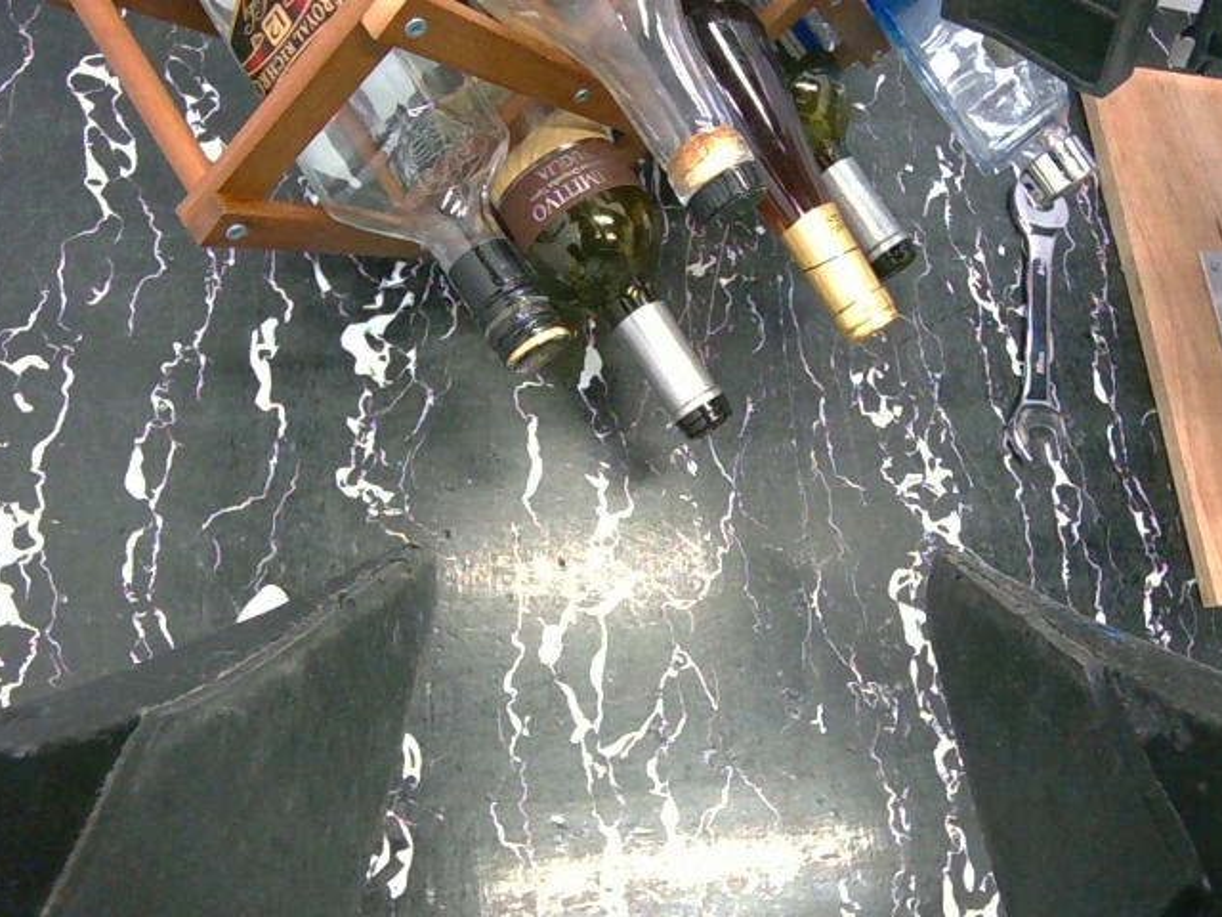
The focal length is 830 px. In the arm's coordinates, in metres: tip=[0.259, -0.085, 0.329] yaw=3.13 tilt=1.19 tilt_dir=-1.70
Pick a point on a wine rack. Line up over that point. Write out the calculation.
Wine rack: pixel (231, 214)
Going straight down, the gripper lands at: (519, 662)
Error right in the image ≈ -0.126 m
Error up in the image ≈ 0.144 m
Image right, in the arm's axes = (cos(yaw), sin(yaw)) = (cos(3.13), sin(3.13)) = (-1.000, 0.012)
Image up, in the arm's axes = (-sin(yaw), cos(yaw)) = (-0.012, -1.000)
Move = error right · image right + error up · image up = -0.126 · (-1.000, 0.012) + 0.144 · (-0.012, -1.000) = (0.124, -0.146) m
Target = tip + move = (0.259, -0.085) + (0.124, -0.146) = (0.383, -0.231) m
Length of the move = √(0.124² + (-0.146)²) = 0.192 m
Lined up before the move (within 0.02 m)? 0.192 ≥ 0.02, so no
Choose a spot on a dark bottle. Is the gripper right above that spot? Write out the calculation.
Dark bottle: pixel (579, 214)
Going straight down, the gripper lands at: (519, 662)
Error right in the image ≈ 0.006 m
Error up in the image ≈ 0.208 m
Image right, in the arm's axes = (cos(yaw), sin(yaw)) = (cos(3.13), sin(3.13)) = (-1.000, 0.012)
Image up, in the arm's axes = (-sin(yaw), cos(yaw)) = (-0.012, -1.000)
Move = error right · image right + error up · image up = 0.006 · (-1.000, 0.012) + 0.208 · (-0.012, -1.000) = (-0.008, -0.208) m
Target = tip + move = (0.259, -0.085) + (-0.008, -0.208) = (0.251, -0.293) m
Length of the move = √((-0.008)² + (-0.208)²) = 0.208 m
Lined up (within 0.02 m)? 0.208 ≥ 0.02, so no
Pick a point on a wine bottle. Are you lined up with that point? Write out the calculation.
Wine bottle: pixel (804, 218)
Going straight down, the gripper lands at: (519, 662)
Error right in the image ≈ 0.103 m
Error up in the image ≈ 0.192 m
Image right, in the arm's axes = (cos(yaw), sin(yaw)) = (cos(3.13), sin(3.13)) = (-1.000, 0.012)
Image up, in the arm's axes = (-sin(yaw), cos(yaw)) = (-0.012, -1.000)
Move = error right · image right + error up · image up = 0.103 · (-1.000, 0.012) + 0.192 · (-0.012, -1.000) = (-0.105, -0.191) m
Target = tip + move = (0.259, -0.085) + (-0.105, -0.191) = (0.154, -0.276) m
Length of the move = √((-0.105)² + (-0.191)²) = 0.218 m
Lined up (within 0.02 m)? 0.218 ≥ 0.02, so no
